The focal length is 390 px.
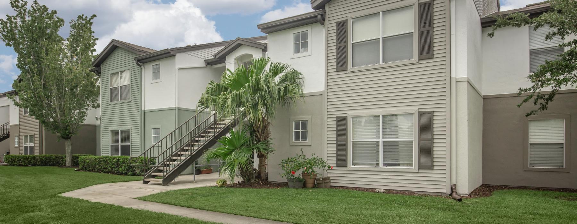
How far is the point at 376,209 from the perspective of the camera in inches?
296

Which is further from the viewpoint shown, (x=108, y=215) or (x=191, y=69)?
(x=191, y=69)

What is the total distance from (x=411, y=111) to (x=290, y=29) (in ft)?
16.3

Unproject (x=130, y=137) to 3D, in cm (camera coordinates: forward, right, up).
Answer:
(1877, -764, -122)

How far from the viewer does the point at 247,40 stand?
15547mm

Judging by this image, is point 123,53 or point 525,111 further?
point 123,53

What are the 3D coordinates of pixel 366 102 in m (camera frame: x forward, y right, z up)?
(10.84, 2.19, 0.26)

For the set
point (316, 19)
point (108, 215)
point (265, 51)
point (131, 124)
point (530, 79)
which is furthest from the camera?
point (131, 124)

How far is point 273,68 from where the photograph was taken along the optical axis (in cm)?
1211

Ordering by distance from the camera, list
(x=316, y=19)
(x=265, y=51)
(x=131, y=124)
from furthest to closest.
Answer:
(x=131, y=124) > (x=265, y=51) > (x=316, y=19)

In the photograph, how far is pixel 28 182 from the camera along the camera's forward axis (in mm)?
13016

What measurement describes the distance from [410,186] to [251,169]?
4.66m

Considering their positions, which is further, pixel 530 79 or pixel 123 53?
pixel 123 53

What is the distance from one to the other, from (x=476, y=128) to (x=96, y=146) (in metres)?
21.9

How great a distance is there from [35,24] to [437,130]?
1996 cm

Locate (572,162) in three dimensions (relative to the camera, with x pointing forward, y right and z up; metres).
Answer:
(10.36, 7.62, -1.35)

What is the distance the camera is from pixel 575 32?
9.16 m

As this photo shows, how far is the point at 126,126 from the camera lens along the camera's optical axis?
19.1 meters

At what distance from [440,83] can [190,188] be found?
7403 millimetres

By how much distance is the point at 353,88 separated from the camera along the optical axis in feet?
36.5

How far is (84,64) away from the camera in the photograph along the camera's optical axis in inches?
789

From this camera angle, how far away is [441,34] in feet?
32.2

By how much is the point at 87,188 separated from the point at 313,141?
23.1ft
